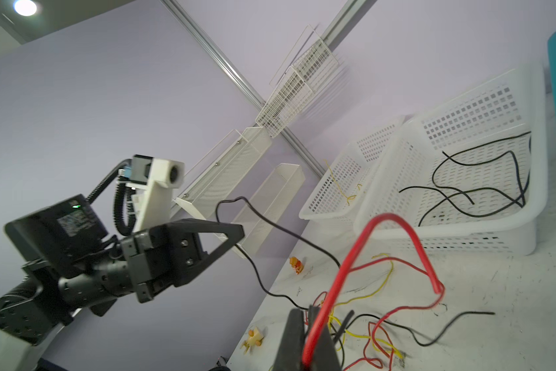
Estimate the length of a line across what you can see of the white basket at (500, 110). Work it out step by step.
True size ≈ 29.7 cm
Edge pixels: (381, 156), (546, 159)
Apparent size = √((546 - 381)² + (159 - 156)²) = 165 px
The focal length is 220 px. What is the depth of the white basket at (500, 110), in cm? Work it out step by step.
Depth = focal length × true size / apparent size = 220 × 29.7 / 165 = 39.6 cm
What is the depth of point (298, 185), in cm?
78.0
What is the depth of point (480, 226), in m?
0.24
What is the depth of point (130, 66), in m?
0.70
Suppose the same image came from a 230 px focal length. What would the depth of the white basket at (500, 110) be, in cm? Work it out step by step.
Depth = focal length × true size / apparent size = 230 × 29.7 / 165 = 41.4 cm
